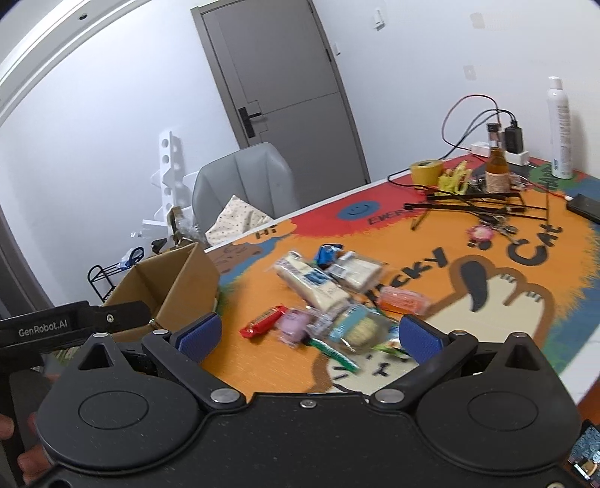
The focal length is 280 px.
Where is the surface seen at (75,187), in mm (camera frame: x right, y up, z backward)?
(-1940, 501, -1699)

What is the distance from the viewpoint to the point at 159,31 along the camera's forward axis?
1.399 m

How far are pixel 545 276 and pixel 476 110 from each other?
773mm

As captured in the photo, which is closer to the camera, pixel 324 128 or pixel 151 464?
pixel 151 464

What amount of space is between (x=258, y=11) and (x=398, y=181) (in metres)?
1.869

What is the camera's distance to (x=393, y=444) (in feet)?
0.136

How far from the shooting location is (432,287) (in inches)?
13.01

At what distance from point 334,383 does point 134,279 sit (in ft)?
1.333

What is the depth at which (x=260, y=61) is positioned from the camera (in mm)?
1685

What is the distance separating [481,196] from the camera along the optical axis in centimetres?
45.7

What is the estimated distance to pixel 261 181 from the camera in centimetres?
120.3

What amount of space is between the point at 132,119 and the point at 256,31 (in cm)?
112.4

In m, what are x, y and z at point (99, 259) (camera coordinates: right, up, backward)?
(-1.842, -0.099, -1.987)

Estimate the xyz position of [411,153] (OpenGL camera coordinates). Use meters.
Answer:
(0.558, 0.507, -1.380)

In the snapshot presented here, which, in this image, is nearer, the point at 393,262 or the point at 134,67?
the point at 393,262

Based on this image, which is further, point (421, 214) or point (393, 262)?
point (421, 214)

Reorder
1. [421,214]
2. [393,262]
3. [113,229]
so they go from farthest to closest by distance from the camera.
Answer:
[113,229]
[421,214]
[393,262]

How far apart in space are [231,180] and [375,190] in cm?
76.0

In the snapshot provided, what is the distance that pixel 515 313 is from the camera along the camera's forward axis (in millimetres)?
242

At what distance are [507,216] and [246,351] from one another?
0.467m

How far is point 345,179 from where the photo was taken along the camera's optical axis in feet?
7.203

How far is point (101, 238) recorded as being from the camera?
192.5 cm

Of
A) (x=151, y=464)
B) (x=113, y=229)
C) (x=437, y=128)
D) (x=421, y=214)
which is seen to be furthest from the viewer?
(x=113, y=229)
